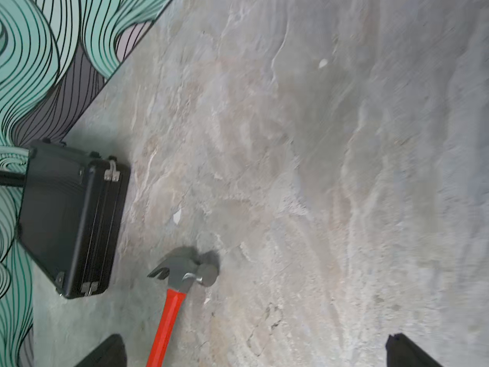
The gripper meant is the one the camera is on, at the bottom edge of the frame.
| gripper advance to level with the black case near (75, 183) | 12.3 inches |
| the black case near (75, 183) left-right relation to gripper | Left |
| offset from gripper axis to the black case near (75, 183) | 11.0 inches to the left; 2.8 inches down |
